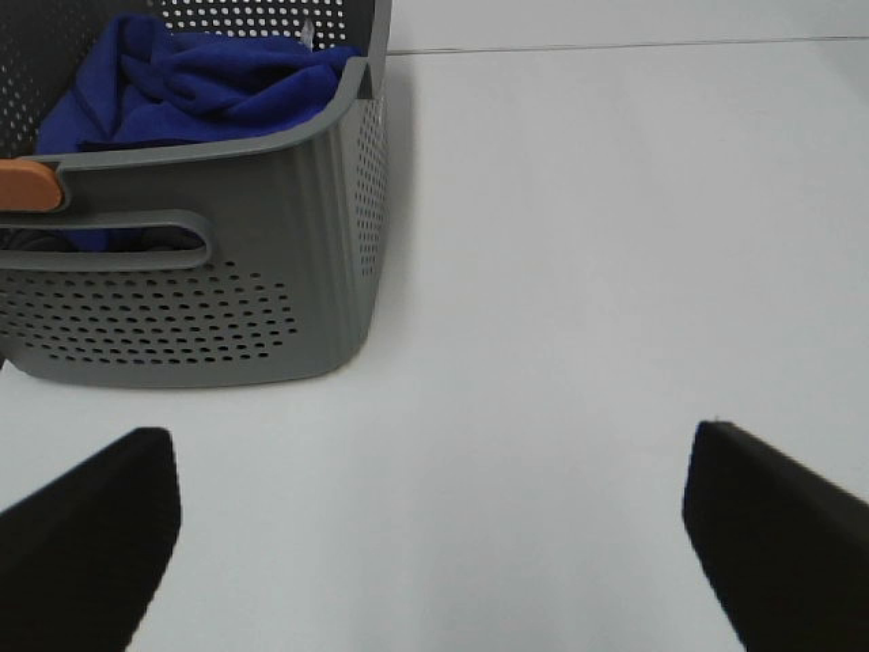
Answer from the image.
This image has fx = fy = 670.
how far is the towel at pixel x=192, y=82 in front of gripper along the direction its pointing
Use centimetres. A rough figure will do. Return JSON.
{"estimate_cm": 41}
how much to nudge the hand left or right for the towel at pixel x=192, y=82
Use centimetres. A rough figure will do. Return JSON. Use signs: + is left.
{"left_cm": 17}
